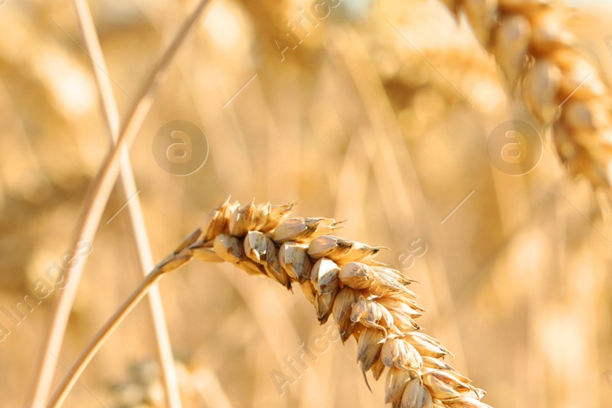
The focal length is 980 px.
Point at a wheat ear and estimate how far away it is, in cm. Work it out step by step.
Pixel: (336, 299)
Edges: (184, 243), (488, 407)
Size in pixels = sqrt((488 - 184)^2 + (407 - 243)^2) = 345 px
Real size: about 7.0 cm
Distance = focal length * real size / size in pixels = 980 * 7.0 / 345 = 19.9 cm
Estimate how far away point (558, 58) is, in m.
0.252
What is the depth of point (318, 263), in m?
0.200
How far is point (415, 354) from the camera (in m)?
0.190
